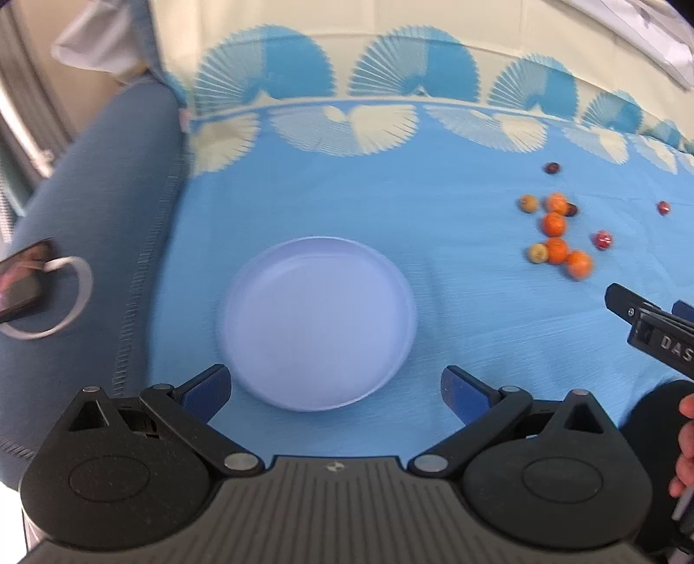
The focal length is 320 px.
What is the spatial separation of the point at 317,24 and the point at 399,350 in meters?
0.55

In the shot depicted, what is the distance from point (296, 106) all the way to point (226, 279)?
379mm

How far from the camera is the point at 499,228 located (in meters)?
0.41

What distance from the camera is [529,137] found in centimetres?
52.1

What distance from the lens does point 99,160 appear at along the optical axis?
1.066ft

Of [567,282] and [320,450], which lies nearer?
[320,450]

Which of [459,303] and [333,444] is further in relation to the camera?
[459,303]

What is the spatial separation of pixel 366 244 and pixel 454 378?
30.0cm

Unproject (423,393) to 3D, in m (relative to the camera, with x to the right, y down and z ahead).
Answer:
(0.087, 0.104, 0.306)

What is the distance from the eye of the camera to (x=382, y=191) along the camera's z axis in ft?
1.50

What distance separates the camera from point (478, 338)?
333 mm

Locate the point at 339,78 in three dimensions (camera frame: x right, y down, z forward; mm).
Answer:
(4, -398, 514)

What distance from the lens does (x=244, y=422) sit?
0.30 meters

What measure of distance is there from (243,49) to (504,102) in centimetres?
54.9

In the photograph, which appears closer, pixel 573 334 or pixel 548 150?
pixel 573 334

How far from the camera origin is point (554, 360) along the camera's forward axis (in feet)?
1.01

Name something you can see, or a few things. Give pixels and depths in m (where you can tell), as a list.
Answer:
- phone (20, 280)
- plate (319, 323): 0.350 m

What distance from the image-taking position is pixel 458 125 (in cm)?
53.7
